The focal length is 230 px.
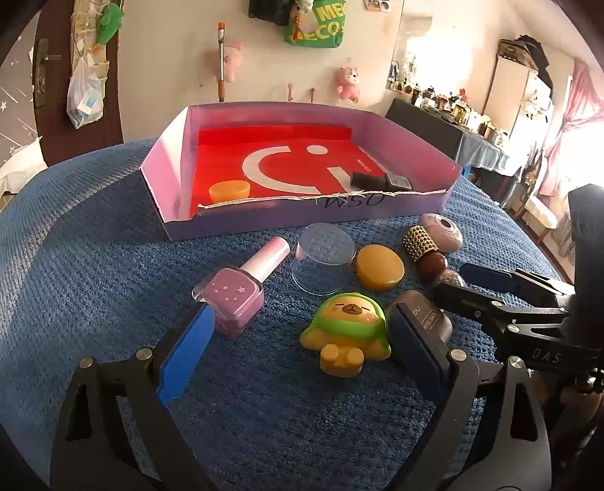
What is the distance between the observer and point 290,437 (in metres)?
0.086

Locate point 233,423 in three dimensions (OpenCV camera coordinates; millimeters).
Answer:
(-33, 92, 87)

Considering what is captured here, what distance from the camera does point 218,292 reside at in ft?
0.407

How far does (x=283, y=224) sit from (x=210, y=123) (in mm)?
227

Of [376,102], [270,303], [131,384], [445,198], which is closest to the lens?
[131,384]

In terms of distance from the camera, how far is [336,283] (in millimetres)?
151

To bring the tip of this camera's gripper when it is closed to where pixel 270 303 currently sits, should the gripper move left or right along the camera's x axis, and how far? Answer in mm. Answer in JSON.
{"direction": "left", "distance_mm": 19}

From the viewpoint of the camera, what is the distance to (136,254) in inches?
6.10

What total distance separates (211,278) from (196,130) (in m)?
0.270

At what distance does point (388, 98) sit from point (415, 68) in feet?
1.211

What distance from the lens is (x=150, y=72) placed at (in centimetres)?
85.1

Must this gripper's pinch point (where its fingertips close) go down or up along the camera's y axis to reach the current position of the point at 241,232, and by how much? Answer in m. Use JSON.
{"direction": "up", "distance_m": 0.042}

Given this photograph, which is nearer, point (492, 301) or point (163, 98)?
point (492, 301)

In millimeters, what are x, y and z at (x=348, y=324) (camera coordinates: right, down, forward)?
(24, 40, 105)

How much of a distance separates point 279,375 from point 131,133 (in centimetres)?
158.7

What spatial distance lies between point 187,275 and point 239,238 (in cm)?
5.3

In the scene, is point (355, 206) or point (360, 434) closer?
point (360, 434)

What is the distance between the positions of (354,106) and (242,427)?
1.673 m

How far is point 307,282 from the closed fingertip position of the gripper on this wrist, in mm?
24

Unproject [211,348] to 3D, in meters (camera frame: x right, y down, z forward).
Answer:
(-0.050, 0.062, 0.116)

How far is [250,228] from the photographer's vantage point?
0.185 meters

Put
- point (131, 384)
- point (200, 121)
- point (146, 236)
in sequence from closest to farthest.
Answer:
point (131, 384), point (146, 236), point (200, 121)

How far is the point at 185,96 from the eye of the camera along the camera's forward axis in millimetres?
1045

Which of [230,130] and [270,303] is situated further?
[230,130]

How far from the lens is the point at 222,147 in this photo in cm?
30.9

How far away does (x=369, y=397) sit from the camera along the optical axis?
0.344ft

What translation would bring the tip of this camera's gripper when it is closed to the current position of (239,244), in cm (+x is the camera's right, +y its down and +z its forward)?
(-4.7, -3.2, 4.9)
